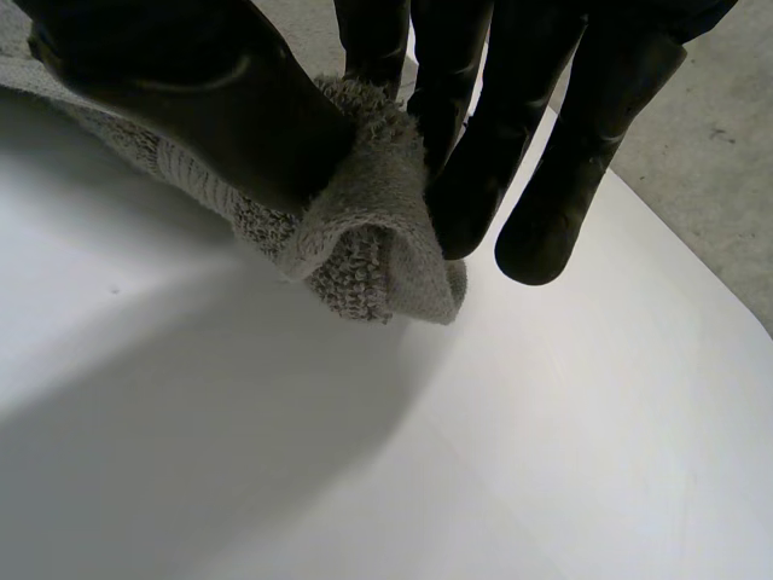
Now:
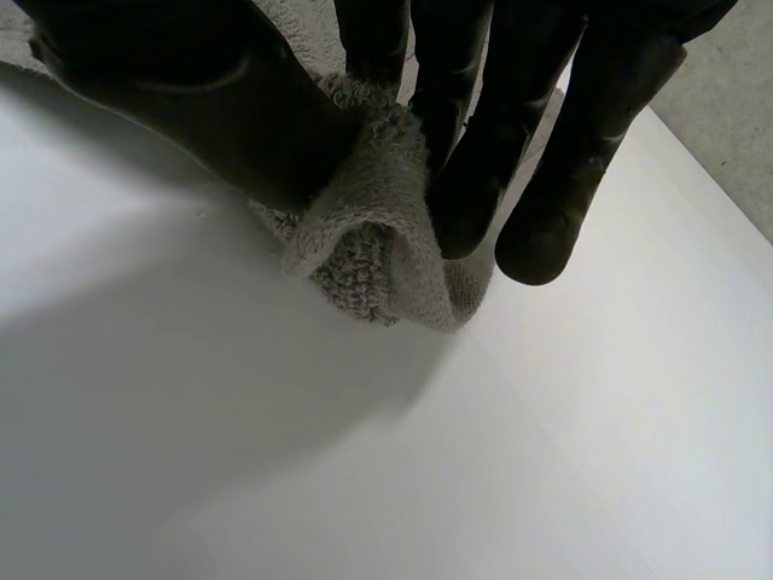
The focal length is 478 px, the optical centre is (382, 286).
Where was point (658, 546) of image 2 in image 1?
[575, 556]
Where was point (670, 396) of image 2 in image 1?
[588, 410]
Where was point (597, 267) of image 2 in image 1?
[516, 294]
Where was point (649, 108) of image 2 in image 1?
hidden
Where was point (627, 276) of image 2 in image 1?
[546, 298]
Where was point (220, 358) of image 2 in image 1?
[135, 428]
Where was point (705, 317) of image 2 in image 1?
[624, 328]
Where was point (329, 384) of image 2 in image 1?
[245, 441]
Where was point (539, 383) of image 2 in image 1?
[457, 414]
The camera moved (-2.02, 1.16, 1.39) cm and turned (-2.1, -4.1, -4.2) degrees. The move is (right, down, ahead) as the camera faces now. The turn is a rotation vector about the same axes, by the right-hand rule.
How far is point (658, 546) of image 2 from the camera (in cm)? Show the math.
Match in image 1: (575, 556)
Lens distortion: small
Corrected for the turn = (575, 556) rotated by (2.1, 4.1, 4.2) degrees = (591, 556)
Shift in x = 591 - 658 = -67 px
Pixels from centre = 591 - 382 = 209 px
Depth = (focal length × move right - pixels from centre × move ahead) / shift = (478 × (-2.02) - 209 × 1.39) / (-67) = (-965.56 - 290.51) / (-67) = -1256.07 / (-67) = 18.7 cm
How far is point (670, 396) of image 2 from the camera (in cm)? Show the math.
Match in image 1: (588, 410)
Lens distortion: small
Corrected for the turn = (588, 410) rotated by (2.1, 4.1, 4.2) degrees = (618, 412)
Shift in x = 618 - 670 = -52 px
Pixels from centre = 618 - 382 = 236 px
Depth = (focal length × move right - pixels from centre × move ahead) / shift = (478 × (-2.02) - 236 × 1.39) / (-52) = (-965.56 - 328.04) / (-52) = -1293.6 / (-52) = 24.9 cm
